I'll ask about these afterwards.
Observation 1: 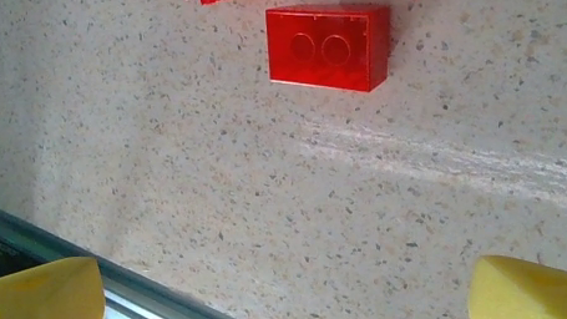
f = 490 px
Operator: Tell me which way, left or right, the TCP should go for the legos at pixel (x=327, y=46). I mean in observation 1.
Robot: right
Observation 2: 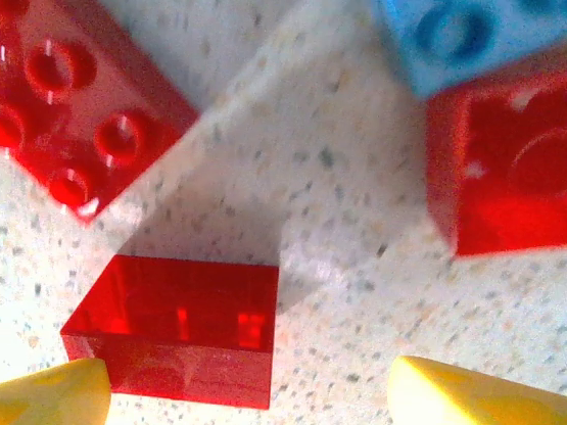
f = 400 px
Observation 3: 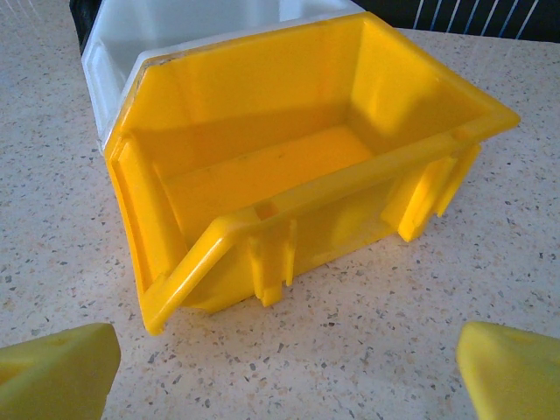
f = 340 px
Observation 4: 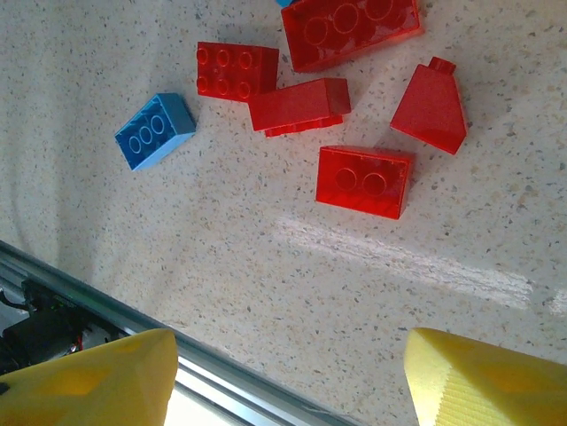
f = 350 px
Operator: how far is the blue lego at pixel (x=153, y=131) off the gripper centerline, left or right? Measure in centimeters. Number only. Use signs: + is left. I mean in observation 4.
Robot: 10
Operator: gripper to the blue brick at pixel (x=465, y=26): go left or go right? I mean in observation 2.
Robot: right
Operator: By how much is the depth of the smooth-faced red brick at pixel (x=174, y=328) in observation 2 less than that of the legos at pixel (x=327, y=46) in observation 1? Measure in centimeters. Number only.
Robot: 11
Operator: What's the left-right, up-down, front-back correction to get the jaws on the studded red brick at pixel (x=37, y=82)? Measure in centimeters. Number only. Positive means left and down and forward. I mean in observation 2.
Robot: 4, -6, 1
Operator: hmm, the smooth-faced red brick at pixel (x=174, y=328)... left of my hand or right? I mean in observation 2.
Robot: left
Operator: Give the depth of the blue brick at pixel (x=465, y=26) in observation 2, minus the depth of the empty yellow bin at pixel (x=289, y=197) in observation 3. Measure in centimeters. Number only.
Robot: -6
